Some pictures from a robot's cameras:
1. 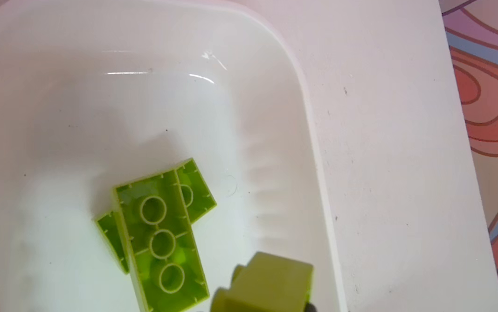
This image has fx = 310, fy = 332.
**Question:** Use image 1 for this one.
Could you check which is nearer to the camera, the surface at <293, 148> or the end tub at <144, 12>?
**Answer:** end tub at <144, 12>

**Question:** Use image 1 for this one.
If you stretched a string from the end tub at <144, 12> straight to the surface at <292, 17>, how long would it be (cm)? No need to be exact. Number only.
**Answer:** 17

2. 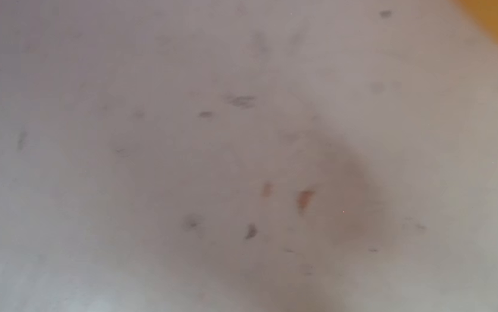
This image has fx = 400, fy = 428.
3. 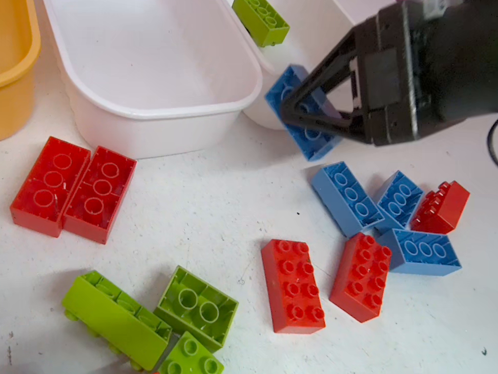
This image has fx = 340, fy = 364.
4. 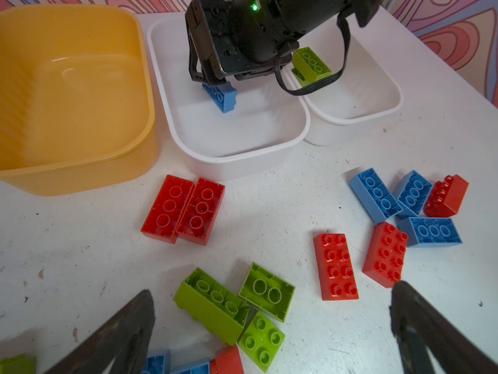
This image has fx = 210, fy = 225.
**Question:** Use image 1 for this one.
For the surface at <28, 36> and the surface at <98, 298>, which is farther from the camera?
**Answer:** surface at <98, 298>

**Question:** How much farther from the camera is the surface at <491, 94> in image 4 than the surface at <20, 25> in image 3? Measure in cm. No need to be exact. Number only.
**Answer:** 19

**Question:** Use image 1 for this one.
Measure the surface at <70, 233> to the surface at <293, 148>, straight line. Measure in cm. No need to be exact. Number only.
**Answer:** 14

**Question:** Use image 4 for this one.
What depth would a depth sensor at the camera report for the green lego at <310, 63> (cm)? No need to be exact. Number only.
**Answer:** 33

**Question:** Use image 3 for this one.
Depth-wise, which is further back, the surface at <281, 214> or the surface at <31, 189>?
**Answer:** surface at <281, 214>

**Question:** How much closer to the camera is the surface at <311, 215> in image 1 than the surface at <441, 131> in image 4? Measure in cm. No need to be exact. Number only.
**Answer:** 18

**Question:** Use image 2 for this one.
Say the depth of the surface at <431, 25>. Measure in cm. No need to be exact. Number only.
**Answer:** 12

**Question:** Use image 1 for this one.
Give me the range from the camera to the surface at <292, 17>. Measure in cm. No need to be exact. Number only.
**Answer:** 28

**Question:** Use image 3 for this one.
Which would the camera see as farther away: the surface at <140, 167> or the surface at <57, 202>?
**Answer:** surface at <140, 167>

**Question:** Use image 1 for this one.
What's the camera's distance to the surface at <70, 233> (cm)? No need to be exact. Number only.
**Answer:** 16

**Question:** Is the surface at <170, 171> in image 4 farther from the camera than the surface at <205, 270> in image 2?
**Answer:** yes

